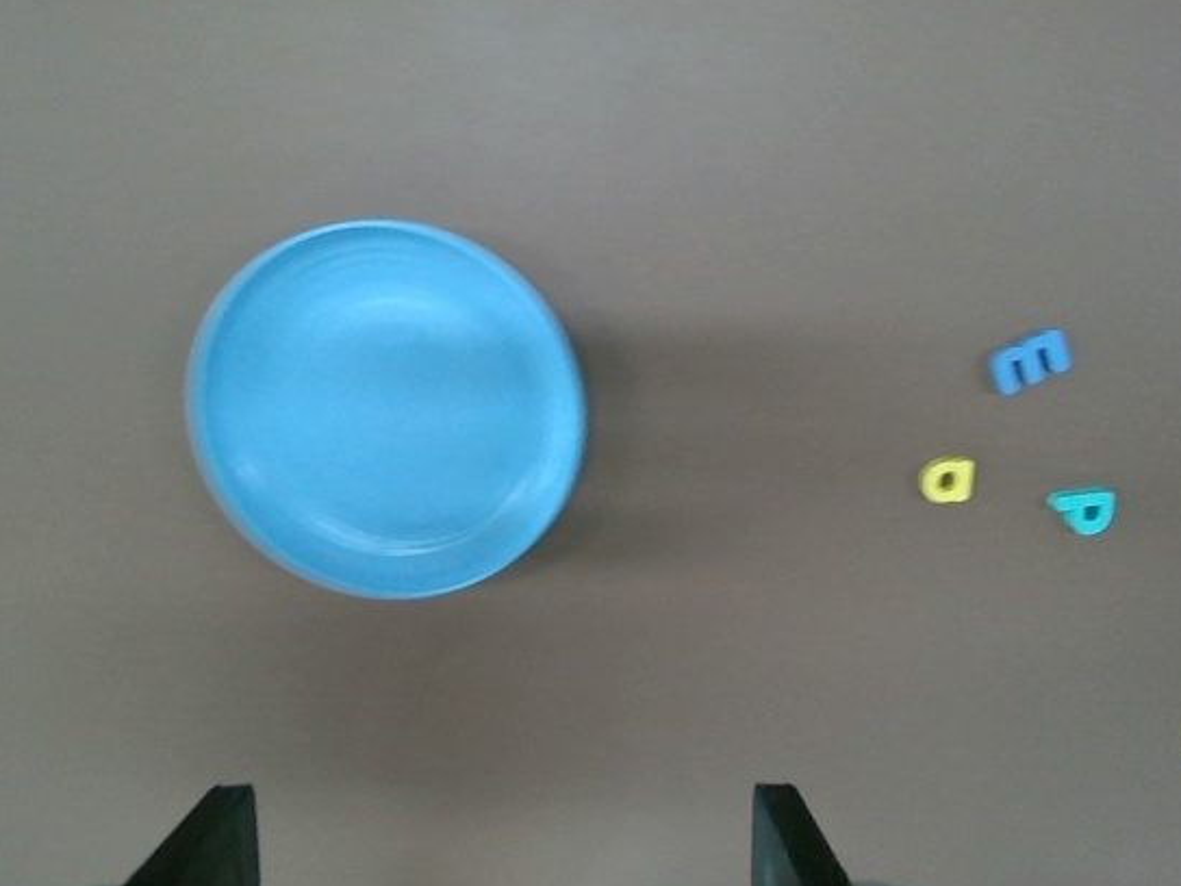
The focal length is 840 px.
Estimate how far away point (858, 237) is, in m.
0.42
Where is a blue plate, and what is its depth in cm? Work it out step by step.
Position in the image: (387, 415)
Endpoints: (189, 409), (585, 409)
Size in the image = 585 − 189 = 396 px
Actual size ≈ 19.9 cm
Depth = focal length × actual size ÷ size in the image = 840 × 19.9 ÷ 396 = 42.2 cm
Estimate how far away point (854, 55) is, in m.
0.40
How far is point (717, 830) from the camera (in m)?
0.54
